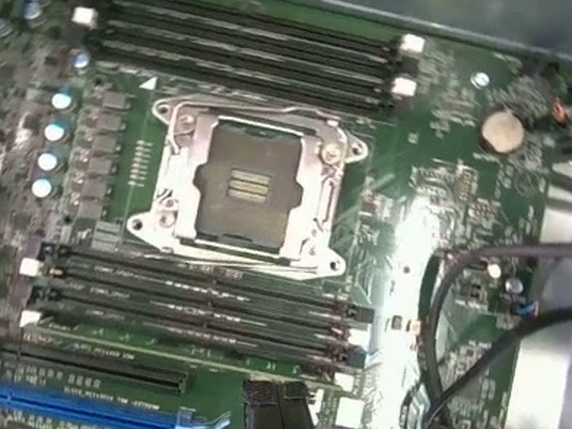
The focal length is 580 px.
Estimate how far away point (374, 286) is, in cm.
27.3
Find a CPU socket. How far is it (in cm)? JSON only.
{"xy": [250, 174], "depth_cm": 27.1}
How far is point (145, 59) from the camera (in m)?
0.27
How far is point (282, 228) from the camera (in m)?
0.27
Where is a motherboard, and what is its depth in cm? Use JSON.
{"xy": [194, 188], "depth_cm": 26.4}
